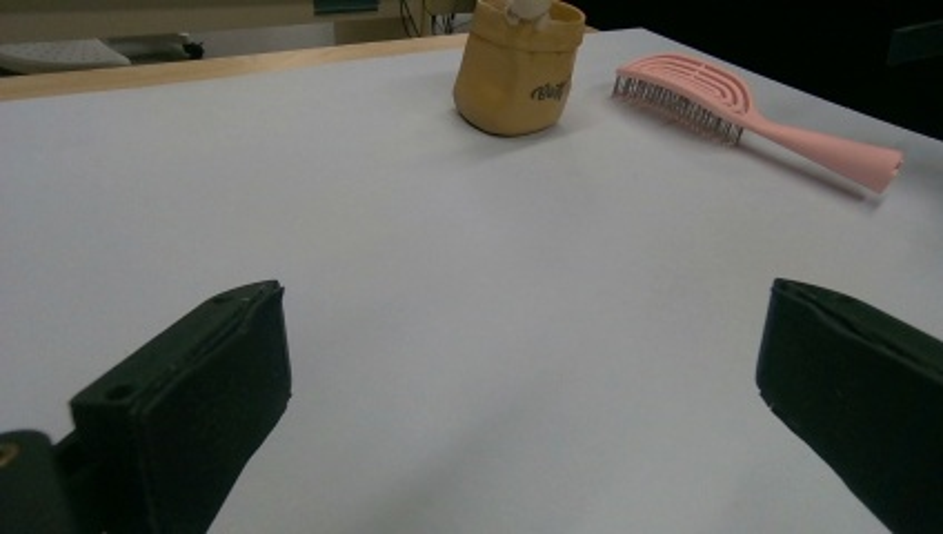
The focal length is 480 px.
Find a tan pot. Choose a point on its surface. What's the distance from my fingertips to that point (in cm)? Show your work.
Where the fingertips would meet: at (512, 299), depth ≈ 11.4 cm
Tan pot: at (519, 58), depth ≈ 30.7 cm
Forward = object depth − fingertip depth = 30.7 − 11.4 = 19.3 cm
Right of the fingertips ≈ 2.1 cm
Down from the fingertips ≈ -14.0 cm
Straight-line distance = √(forward² + right² + down²) = √(19.3² + 2.1² + (-14.0)²) = 23.9 cm
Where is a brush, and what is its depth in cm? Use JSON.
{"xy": [672, 83], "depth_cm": 38.4}
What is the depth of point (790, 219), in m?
0.313
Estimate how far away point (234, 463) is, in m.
0.072
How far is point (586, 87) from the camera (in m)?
0.447
